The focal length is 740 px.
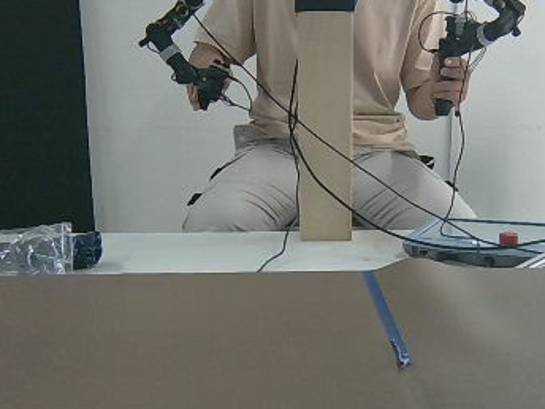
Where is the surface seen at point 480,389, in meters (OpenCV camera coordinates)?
(0.126, 0.112, 0.434)

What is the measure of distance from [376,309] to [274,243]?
731mm

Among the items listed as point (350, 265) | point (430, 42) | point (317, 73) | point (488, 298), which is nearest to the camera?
point (488, 298)

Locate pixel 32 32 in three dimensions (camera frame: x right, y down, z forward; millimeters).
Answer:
(-753, -539, 2417)

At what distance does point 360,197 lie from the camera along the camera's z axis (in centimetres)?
163.6

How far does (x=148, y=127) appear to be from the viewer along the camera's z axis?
100.10 inches

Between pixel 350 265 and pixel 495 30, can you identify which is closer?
pixel 350 265

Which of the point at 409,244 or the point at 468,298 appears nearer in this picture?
the point at 468,298

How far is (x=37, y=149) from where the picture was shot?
246.6 centimetres

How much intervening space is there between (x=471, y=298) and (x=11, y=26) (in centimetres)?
214.9

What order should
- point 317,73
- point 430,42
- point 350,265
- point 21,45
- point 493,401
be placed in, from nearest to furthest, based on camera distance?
point 493,401 → point 350,265 → point 317,73 → point 430,42 → point 21,45

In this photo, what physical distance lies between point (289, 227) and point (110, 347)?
1.111 meters

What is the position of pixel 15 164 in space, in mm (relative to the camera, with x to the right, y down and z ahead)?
(-834, -128, 2469)

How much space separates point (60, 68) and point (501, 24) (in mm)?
1575

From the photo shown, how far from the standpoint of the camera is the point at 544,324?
543mm

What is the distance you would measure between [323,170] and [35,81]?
4.787ft

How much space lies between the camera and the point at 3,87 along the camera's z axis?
2.436 metres

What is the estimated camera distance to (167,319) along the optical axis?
57.9cm

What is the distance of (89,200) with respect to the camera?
2.498 m

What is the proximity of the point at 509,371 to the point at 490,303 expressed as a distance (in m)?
0.147

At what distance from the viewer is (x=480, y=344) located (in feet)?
1.660

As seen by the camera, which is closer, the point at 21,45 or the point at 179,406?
the point at 179,406

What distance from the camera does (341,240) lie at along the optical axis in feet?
4.298
